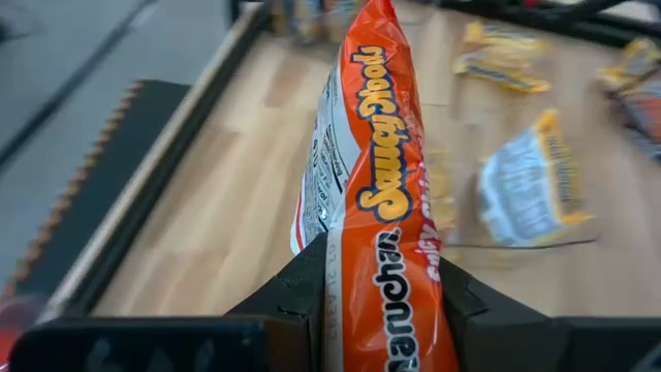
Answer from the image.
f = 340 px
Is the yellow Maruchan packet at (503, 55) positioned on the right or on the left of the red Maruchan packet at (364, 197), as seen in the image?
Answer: Right.
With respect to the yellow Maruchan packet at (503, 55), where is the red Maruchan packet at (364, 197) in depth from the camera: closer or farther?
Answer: Closer.
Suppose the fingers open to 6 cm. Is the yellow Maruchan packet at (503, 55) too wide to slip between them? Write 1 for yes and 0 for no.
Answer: 1
